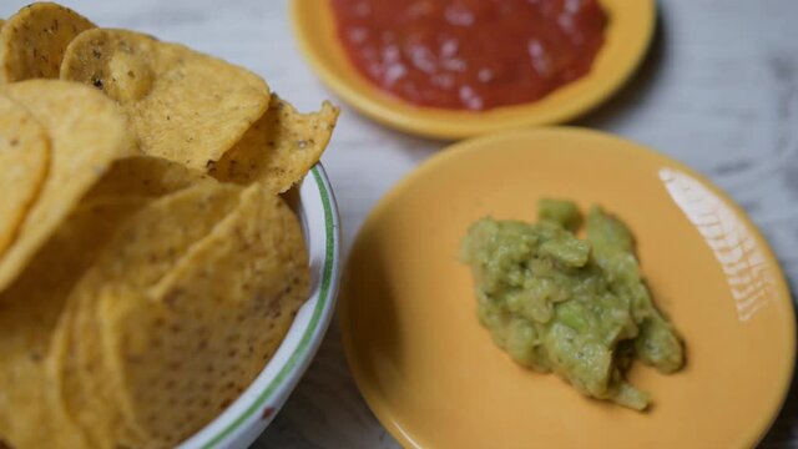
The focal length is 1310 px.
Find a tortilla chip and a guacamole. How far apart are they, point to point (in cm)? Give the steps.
Tortilla chip: at (208, 321), depth ≈ 29.1 cm
Guacamole: at (571, 299), depth ≈ 35.1 cm
Offset in the image plane ≈ 8.8 cm
Depth offset = 35.1 − 29.1 = 6.0 cm
Total distance = √(offset in the image plane² + depth offset²) = √(8.8² + 6.0²) = 10.7 cm
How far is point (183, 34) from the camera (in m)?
0.470
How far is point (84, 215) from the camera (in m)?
0.284
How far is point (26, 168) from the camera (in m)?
0.288
